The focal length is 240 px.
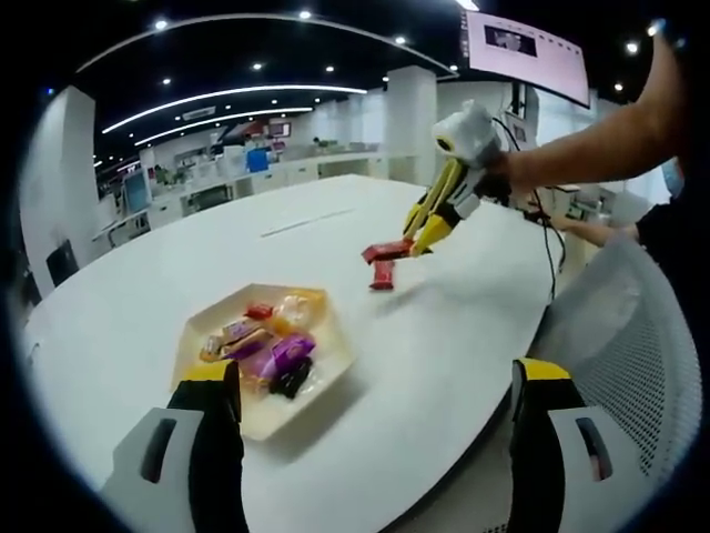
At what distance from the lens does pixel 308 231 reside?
56.1 centimetres

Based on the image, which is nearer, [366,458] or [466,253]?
[366,458]

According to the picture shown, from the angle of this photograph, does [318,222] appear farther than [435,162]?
No

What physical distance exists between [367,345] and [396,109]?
495.9 cm

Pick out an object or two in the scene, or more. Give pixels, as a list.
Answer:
- hexagonal cream tray (321, 384)

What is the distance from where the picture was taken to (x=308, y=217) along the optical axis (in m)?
0.656

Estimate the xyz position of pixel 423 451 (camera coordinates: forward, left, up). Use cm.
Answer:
(14.5, -4.4, -15.4)

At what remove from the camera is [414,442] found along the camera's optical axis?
0.153m

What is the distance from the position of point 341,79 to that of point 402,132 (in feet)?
7.590

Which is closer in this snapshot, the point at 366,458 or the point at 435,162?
the point at 366,458

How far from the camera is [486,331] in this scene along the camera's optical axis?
264mm

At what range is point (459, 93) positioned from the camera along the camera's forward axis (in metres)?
3.819

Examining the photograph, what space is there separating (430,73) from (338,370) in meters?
5.204

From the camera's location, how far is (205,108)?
3.880 meters

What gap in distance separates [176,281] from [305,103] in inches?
281.26

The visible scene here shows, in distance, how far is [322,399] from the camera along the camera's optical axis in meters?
0.193

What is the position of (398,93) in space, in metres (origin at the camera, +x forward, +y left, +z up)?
(3.773, -0.576, 3.437)

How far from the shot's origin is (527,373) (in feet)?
0.252
